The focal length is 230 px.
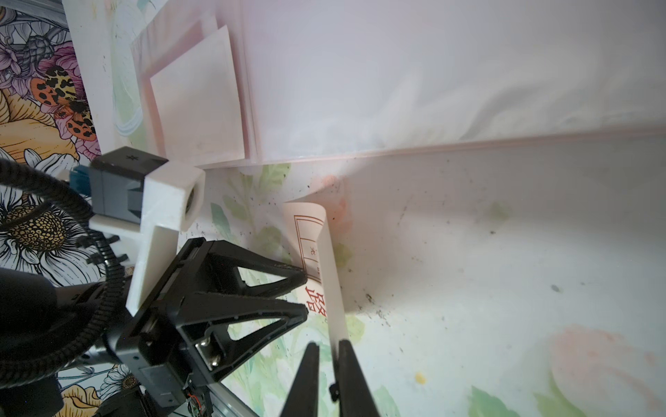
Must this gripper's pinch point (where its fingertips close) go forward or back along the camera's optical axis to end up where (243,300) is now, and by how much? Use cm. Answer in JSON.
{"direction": "forward", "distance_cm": 6.3}

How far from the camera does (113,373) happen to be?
24.91 inches

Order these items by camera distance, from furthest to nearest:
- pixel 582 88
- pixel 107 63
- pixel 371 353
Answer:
pixel 107 63
pixel 371 353
pixel 582 88

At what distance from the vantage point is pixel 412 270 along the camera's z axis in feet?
0.49

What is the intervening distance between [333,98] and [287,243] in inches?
4.81

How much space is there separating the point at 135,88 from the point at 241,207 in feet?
0.91

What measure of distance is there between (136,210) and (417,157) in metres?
0.16

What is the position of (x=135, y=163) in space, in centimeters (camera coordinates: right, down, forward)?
(-10.6, -2.8, 12.9)

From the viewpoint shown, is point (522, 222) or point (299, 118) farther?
point (299, 118)

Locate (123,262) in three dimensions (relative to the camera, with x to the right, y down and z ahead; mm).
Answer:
(-127, 26, 145)

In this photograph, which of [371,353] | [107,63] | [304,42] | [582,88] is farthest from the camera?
[107,63]

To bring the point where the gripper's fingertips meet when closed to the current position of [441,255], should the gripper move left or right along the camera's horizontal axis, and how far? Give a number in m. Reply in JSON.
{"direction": "right", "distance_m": 0.066}

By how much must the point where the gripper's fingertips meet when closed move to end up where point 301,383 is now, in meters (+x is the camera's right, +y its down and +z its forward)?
(-0.008, -0.004, -0.024)

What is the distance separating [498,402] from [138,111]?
51.3 centimetres

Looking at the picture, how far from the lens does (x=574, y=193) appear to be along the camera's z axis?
0.10 metres

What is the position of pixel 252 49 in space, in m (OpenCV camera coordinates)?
(-0.058, -0.123, 0.183)

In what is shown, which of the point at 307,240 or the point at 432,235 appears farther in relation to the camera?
the point at 307,240

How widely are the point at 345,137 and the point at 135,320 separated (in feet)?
0.55

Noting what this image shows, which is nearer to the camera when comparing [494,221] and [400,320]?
[494,221]

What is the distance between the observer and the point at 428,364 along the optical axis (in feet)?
0.51

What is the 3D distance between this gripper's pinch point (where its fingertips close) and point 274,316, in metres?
0.08

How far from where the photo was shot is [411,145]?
13.2 centimetres

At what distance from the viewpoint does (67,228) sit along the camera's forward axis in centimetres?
58.4

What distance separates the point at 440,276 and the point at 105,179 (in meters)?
0.19

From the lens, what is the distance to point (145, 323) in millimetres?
141

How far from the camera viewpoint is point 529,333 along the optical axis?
118 millimetres

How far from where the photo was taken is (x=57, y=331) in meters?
0.15
